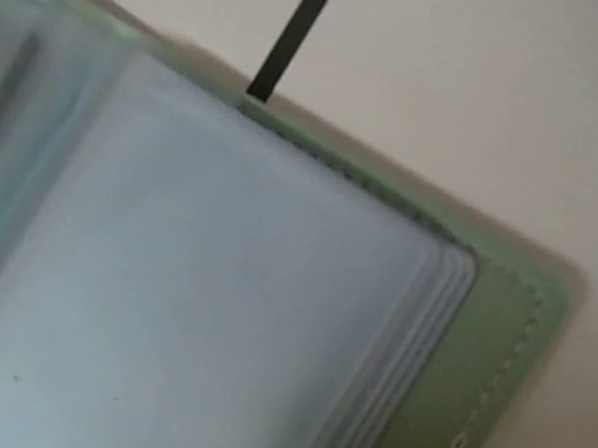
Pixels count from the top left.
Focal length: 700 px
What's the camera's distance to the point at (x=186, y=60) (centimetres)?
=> around 11.8 centimetres
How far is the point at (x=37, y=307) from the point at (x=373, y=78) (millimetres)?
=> around 63 millimetres
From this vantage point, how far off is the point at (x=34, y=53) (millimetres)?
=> around 114 millimetres
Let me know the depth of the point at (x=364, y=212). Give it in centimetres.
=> around 10.3 centimetres
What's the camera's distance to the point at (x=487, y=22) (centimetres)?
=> around 11.1 centimetres
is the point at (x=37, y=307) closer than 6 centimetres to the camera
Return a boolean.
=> false
